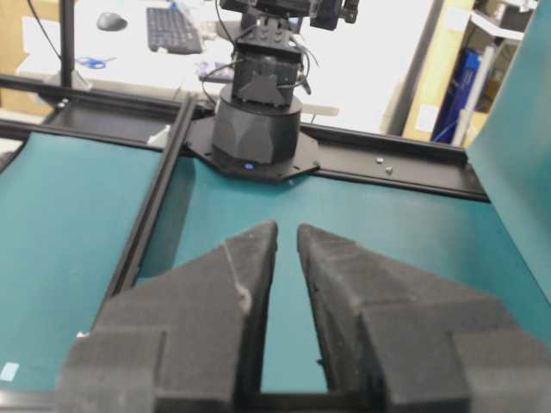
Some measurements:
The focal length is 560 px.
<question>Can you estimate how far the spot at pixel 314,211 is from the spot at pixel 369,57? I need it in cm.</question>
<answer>141.4 centimeters</answer>
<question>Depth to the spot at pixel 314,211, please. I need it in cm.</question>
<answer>75.5 centimeters</answer>
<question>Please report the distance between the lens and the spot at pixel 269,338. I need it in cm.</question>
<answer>53.4 centimeters</answer>
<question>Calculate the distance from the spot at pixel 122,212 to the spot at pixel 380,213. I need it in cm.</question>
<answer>34.7 centimeters</answer>
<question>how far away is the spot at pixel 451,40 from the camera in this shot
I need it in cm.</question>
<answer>212.5 centimeters</answer>
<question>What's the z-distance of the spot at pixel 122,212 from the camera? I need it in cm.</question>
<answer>67.0 centimeters</answer>
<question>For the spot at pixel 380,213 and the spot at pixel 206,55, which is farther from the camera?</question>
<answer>The spot at pixel 206,55</answer>
